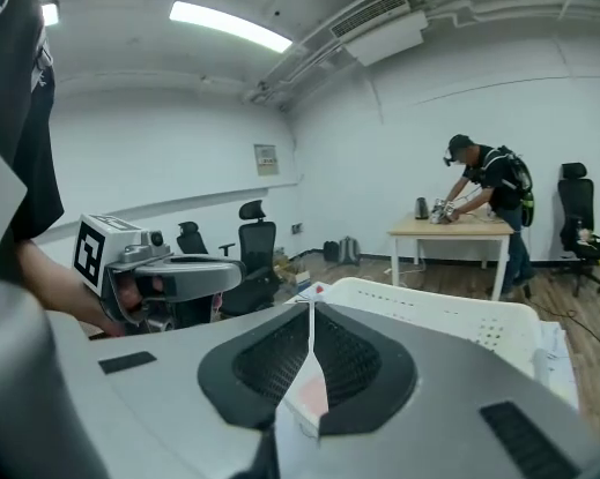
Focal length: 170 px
Prompt: How far from the camera would you say point [236, 195] is? Tell me briefly.
Response: Estimated at 8.7 feet.

Prompt: farther from camera: point [172, 269] or point [305, 194]? Tell me briefly.
Response: Point [305, 194] lies farther out.

Prompt: Compute the norm of the vector from point [410, 224] to point [305, 194]. Tell me briefly.
Response: Approximately 7.2 feet.

